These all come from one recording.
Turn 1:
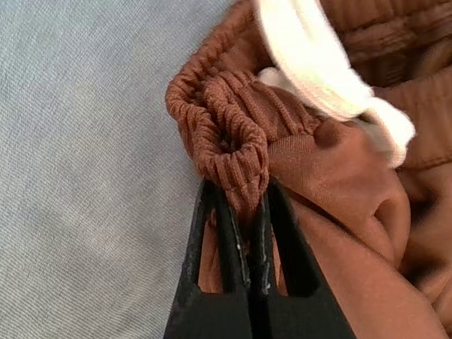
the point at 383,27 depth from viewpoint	0.155 m
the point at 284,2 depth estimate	0.132 m
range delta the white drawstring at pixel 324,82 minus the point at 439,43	-0.022 m
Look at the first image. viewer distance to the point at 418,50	0.157 m
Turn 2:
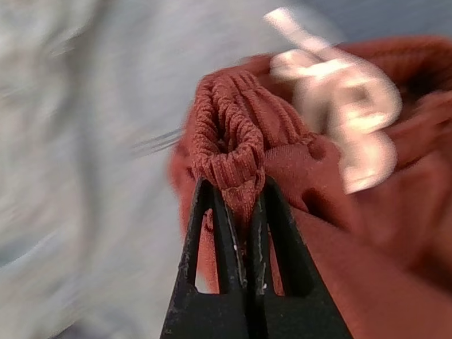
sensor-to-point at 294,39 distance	0.259 m
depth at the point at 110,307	0.318 m
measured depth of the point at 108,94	0.295 m
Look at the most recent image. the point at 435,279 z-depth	0.200 m
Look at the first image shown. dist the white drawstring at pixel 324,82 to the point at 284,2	0.031 m
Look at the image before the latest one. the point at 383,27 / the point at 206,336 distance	0.141 m
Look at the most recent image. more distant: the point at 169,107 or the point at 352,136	the point at 169,107
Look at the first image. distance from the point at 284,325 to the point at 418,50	0.134 m
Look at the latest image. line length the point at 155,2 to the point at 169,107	0.079 m
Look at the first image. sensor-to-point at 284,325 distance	0.075 m
